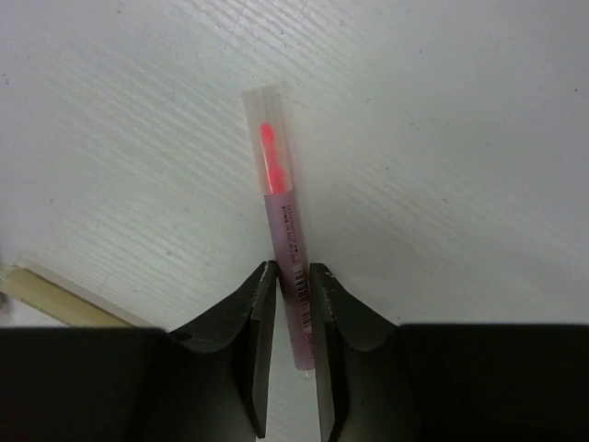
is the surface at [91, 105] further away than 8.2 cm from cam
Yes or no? Yes
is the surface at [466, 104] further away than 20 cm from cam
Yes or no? No
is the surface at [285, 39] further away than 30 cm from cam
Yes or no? No
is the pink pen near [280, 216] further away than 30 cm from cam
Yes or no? No
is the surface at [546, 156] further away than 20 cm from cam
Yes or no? No
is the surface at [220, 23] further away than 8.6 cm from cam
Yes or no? Yes
